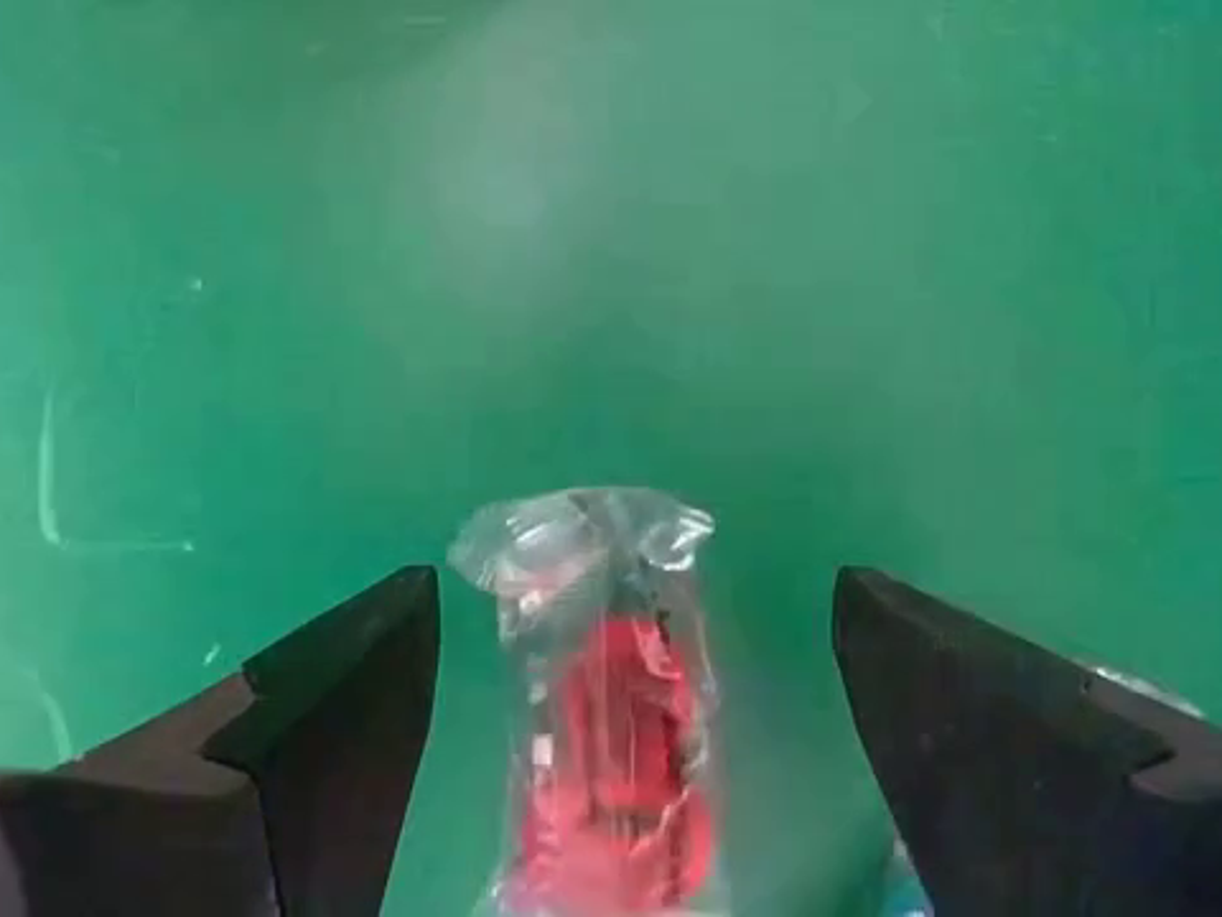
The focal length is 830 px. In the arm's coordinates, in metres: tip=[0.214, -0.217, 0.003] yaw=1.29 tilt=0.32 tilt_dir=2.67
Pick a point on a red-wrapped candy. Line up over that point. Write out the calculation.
Red-wrapped candy: pixel (614, 727)
Spot straight below the gripper: (639, 596)
Error right in the picture ≈ -0.004 m
Error up in the picture ≈ -0.018 m
Picture right, in the arm's axes = (cos(yaw), sin(yaw)) = (cos(1.29), sin(1.29)) = (0.277, 0.961)
Picture up, in the arm's axes = (-sin(yaw), cos(yaw)) = (-0.961, 0.277)
Move = error right × picture right + error up × picture up = -0.004 × (0.277, 0.961) + (-0.018) × (-0.961, 0.277) = (0.016, -0.009) m
Target = tip + move = (0.214, -0.217) + (0.016, -0.009) = (0.230, -0.226) m
Length of the move = √(0.016² + (-0.009)²) = 0.018 m
Lined up to begin with (within 0.02 m)? 0.018 < 0.02, so yes
